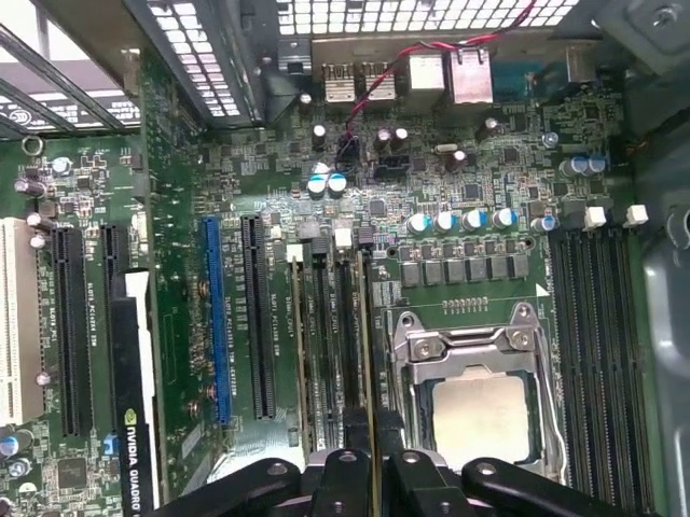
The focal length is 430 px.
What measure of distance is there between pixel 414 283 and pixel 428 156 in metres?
0.061

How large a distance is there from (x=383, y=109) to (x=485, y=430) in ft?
0.506

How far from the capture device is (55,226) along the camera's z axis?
189mm

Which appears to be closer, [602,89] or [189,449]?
[189,449]

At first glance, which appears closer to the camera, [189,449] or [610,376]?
[189,449]

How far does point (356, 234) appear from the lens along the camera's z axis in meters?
0.186

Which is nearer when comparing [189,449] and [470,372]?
[189,449]

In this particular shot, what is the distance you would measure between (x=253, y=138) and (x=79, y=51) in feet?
0.261

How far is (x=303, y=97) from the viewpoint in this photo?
0.619 ft

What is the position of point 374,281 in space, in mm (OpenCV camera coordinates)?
(15, 8, 199)

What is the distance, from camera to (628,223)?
0.194m

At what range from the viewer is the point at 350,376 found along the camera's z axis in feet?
0.641

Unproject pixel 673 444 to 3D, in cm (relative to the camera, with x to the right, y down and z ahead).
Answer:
(15.5, 8.5, 19.9)

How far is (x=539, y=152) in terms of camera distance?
0.681ft

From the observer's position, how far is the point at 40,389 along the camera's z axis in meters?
0.183

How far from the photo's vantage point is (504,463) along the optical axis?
0.358 feet

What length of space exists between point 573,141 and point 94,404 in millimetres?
257
